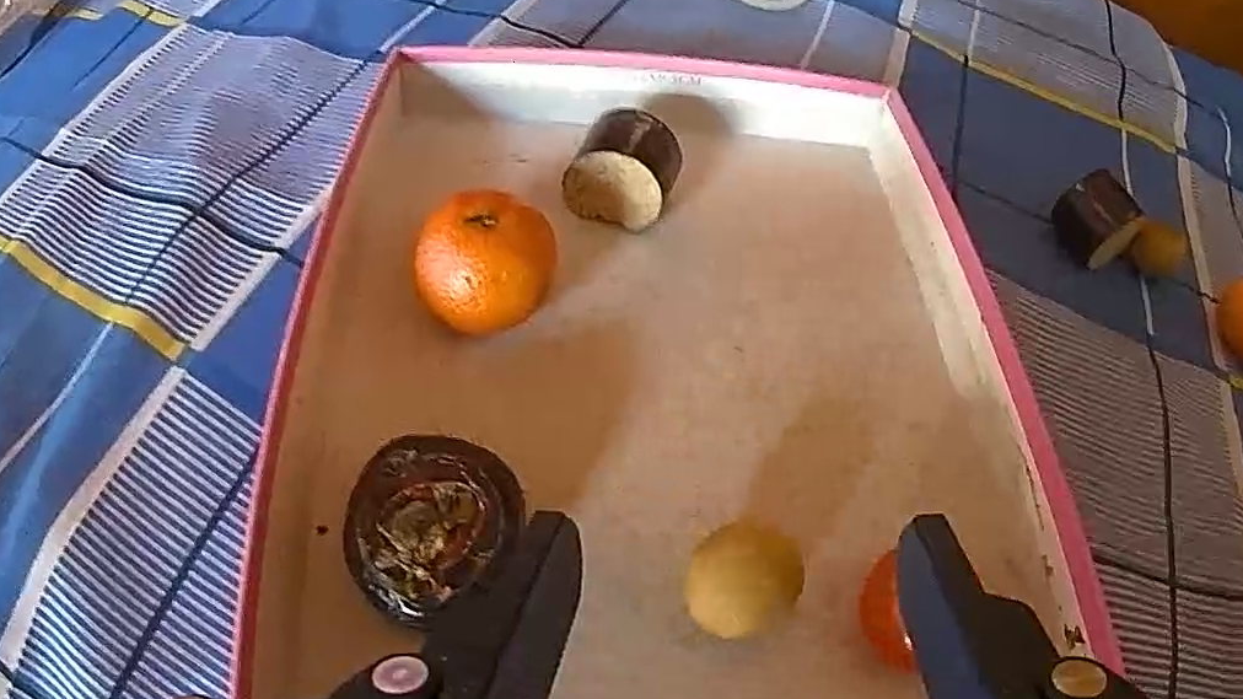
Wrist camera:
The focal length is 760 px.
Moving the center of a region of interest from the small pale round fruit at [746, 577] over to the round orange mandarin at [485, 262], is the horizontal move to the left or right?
left

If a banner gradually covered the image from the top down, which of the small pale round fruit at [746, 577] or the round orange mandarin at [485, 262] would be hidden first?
the round orange mandarin

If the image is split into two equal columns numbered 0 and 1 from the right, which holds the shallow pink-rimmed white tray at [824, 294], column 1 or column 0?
column 0

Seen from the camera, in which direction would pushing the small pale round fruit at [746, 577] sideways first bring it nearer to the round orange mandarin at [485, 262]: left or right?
left

